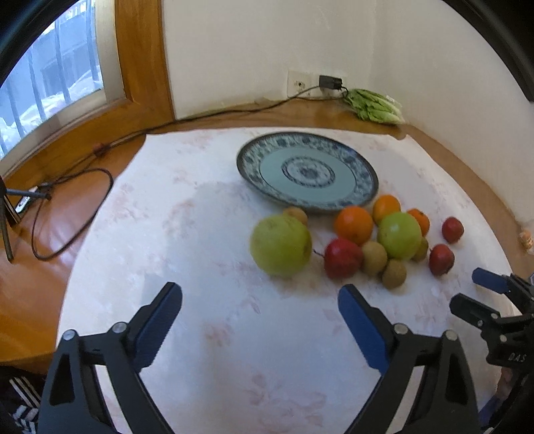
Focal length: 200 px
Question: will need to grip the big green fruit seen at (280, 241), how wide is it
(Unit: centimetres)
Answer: 4.3 cm

